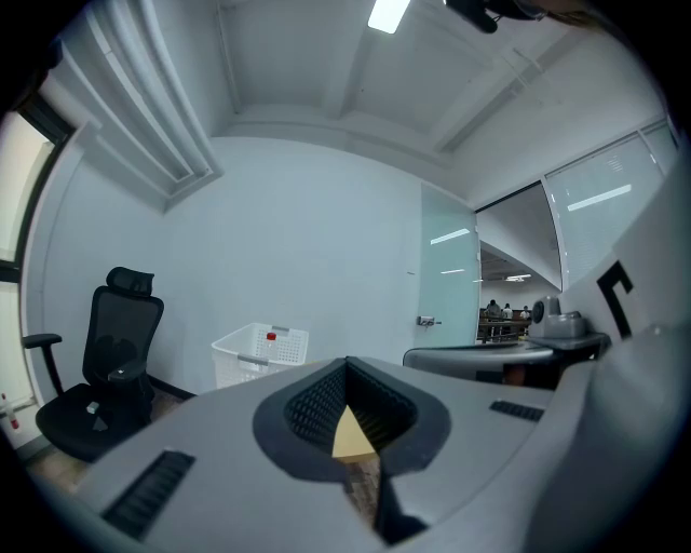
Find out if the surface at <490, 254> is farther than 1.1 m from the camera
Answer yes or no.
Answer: Yes.
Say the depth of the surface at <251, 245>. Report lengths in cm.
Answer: 110.2 cm.
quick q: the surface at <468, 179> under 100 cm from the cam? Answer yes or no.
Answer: No.
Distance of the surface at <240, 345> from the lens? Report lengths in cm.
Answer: 50.8 cm.
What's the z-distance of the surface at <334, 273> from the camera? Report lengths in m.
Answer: 1.242 m.
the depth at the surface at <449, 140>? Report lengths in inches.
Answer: 69.3 in.
